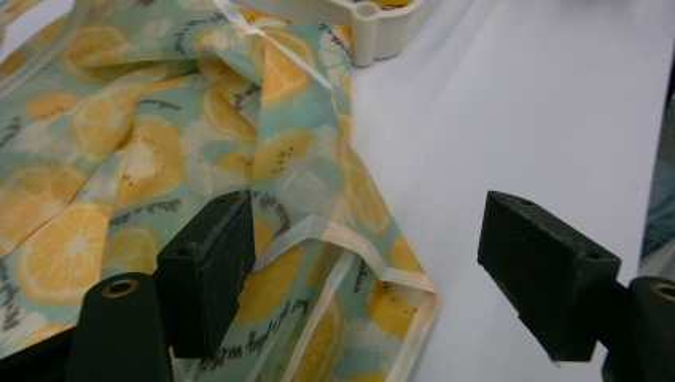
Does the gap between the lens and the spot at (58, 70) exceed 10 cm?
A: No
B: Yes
B

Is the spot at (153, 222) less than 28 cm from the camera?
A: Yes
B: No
A

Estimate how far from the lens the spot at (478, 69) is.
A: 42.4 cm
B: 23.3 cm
B

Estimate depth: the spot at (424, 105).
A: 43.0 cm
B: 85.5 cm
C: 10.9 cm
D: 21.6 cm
D

